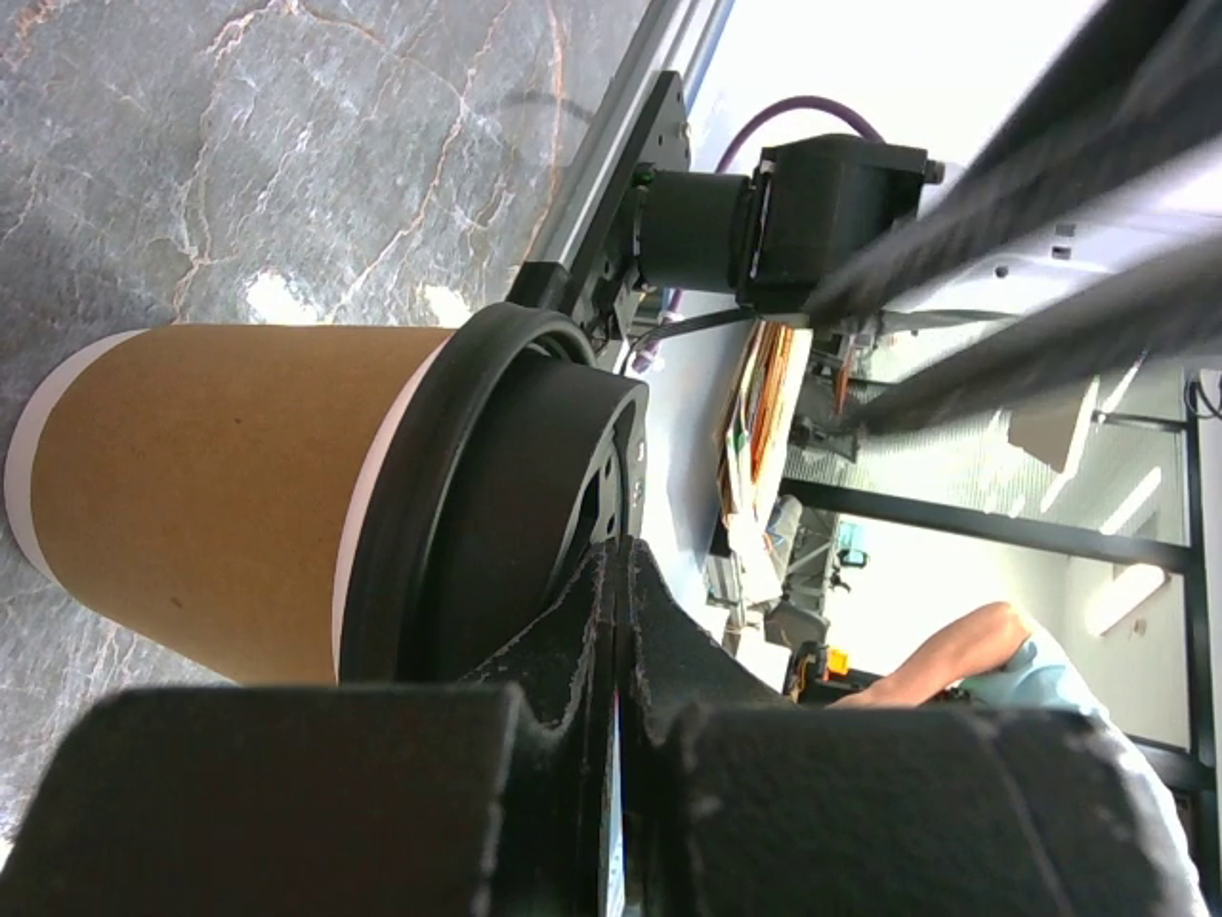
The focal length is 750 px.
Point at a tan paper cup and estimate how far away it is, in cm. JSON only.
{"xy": [193, 467], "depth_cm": 11.4}
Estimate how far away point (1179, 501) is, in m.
3.727
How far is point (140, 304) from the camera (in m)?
0.159
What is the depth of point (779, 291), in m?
0.357
